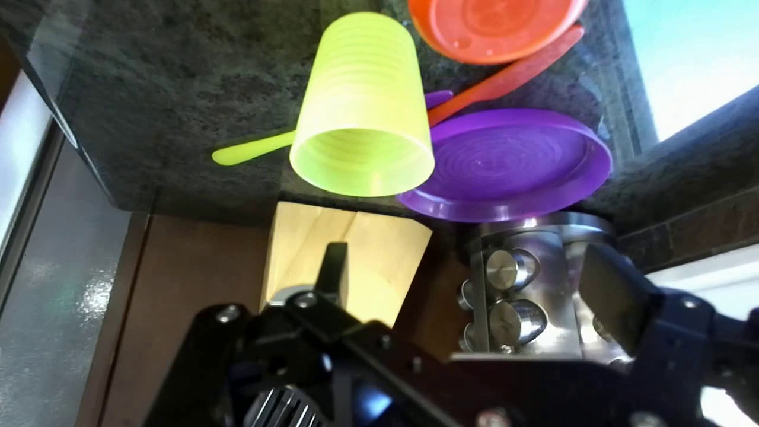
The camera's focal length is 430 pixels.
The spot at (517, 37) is 8.6 cm above the counter.
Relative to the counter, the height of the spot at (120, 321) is 12.9 cm.
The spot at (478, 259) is 4.6 cm above the counter.
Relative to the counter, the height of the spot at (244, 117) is 0.0 cm.
